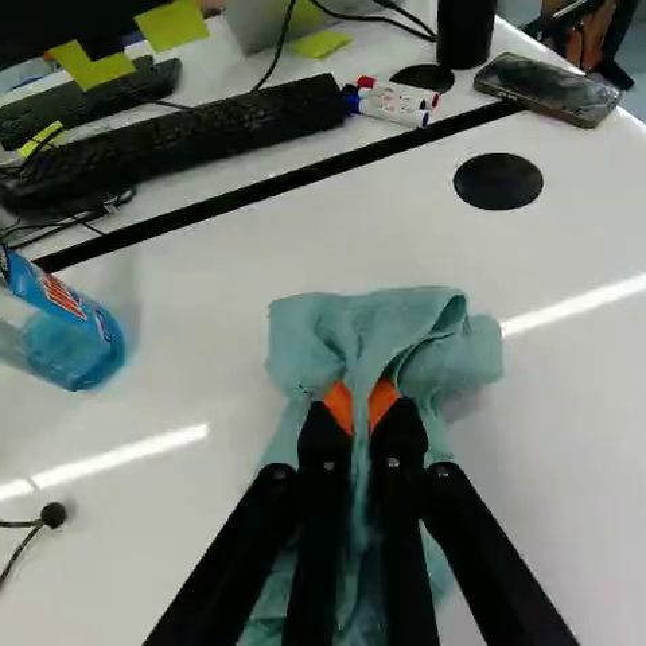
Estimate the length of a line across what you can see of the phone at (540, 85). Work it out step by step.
Real span ≈ 16.4 cm
Opposite edges: (483, 67), (611, 109)
Apparent span = √((611 − 483)² + (109 − 67)²) = 135 px
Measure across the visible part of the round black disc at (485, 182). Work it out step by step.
Real span ≈ 9.1 cm
Opposite edges: (452, 182), (543, 182)
Apparent span = 543 − 452 = 91 px
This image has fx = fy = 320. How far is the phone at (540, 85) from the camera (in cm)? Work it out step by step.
Depth = focal length × real span / apparent span = 320 × 16.4 / 135 = 38.9 cm
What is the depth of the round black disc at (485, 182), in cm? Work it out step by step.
Depth = focal length × real span / apparent span = 320 × 9.1 / 91 = 32.0 cm
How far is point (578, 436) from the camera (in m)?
0.218
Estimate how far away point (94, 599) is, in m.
0.209
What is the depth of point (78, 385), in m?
0.274
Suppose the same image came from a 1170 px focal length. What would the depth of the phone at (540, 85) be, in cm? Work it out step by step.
Depth = focal length × real span / apparent span = 1170 × 16.4 / 135 = 142.1 cm
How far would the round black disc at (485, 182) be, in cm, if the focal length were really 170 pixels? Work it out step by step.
Depth = focal length × real span / apparent span = 170 × 9.1 / 91 = 17.0 cm
